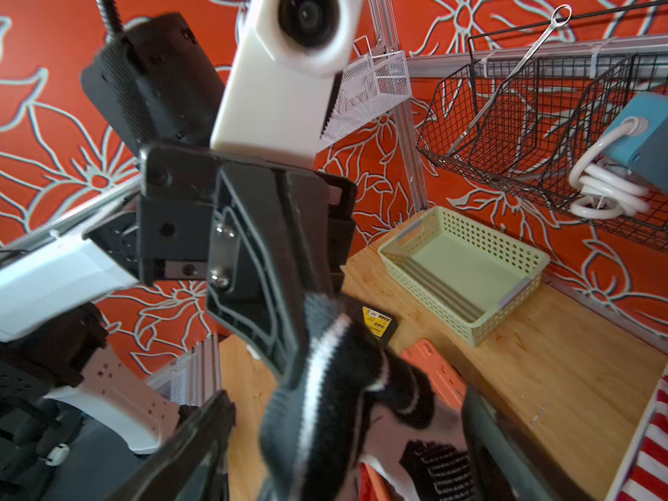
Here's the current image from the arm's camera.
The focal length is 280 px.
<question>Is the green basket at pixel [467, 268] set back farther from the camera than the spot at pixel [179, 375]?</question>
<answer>No</answer>
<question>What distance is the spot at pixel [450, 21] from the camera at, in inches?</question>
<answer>19.7 in</answer>
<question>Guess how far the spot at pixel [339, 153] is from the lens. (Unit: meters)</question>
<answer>0.750 m</answer>
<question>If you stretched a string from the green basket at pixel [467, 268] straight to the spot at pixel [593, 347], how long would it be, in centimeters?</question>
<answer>25.6 cm</answer>
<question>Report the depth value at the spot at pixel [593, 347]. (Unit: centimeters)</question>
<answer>44.8 cm</answer>
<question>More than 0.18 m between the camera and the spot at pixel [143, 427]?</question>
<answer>Yes</answer>
